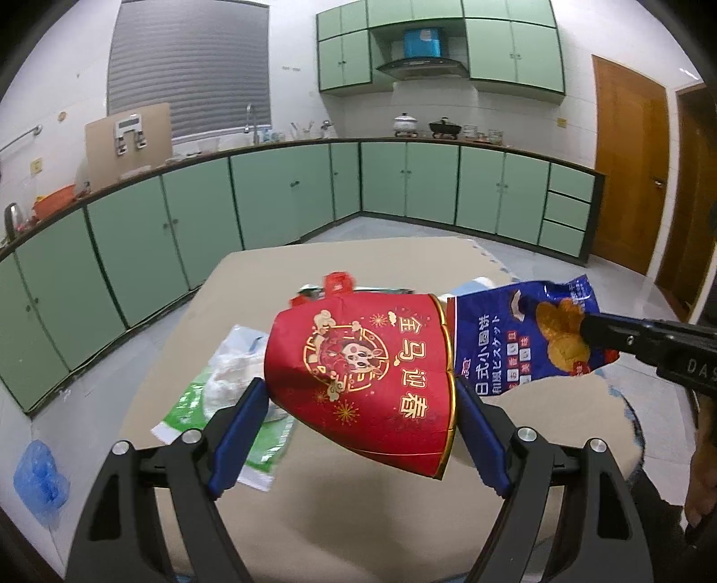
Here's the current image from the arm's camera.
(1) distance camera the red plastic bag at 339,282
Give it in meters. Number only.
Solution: 0.261
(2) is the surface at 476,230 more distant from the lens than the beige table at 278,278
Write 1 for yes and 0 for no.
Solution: 1
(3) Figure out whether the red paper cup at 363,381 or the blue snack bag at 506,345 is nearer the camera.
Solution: red paper cup
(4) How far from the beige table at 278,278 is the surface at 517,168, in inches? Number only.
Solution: 77.5
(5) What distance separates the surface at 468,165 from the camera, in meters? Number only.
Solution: 1.785
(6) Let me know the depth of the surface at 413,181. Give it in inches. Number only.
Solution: 83.1
